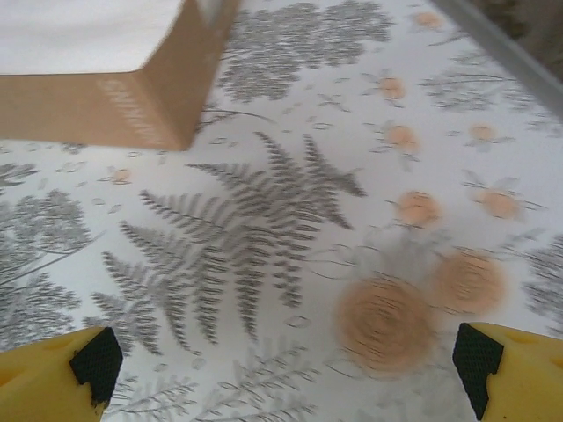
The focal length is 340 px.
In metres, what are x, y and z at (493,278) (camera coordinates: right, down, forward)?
(0.092, 0.029, 0.149)

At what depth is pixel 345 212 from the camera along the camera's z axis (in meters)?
0.170

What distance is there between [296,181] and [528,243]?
0.366 feet

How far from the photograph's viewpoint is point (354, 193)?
0.571ft

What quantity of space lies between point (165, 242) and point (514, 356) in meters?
0.151

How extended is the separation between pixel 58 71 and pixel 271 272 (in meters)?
0.139

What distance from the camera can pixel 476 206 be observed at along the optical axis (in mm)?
163

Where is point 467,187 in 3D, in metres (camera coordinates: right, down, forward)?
(0.090, -0.011, 0.168)

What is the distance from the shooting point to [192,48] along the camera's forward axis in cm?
18.3

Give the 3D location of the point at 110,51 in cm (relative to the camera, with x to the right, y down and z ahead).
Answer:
(-9.2, -8.5, 18.0)

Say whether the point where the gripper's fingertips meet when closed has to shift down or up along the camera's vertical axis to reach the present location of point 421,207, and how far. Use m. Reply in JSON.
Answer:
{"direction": "up", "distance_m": 0.037}

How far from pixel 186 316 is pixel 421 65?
19.2 cm

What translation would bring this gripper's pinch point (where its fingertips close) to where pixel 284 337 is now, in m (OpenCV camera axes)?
(-0.001, 0.019, 0.056)

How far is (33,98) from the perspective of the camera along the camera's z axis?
173 mm

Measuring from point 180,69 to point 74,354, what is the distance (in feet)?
0.474

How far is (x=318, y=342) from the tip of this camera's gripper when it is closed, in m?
0.058

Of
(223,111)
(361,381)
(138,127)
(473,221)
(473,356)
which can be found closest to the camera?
(473,356)

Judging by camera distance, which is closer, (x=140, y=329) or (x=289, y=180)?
(x=140, y=329)

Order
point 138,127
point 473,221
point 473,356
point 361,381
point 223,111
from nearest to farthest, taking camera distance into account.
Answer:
point 473,356, point 361,381, point 473,221, point 138,127, point 223,111

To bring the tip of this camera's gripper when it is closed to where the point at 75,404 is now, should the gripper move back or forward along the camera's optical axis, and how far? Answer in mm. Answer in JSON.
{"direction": "back", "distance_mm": 18}

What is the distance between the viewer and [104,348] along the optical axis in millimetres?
86

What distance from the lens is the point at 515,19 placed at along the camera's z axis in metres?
0.254

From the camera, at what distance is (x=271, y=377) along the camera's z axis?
14.3 cm

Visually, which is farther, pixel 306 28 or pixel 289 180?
pixel 306 28

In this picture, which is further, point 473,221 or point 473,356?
point 473,221

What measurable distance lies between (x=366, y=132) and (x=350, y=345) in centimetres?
11.1

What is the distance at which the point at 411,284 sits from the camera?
0.152 meters
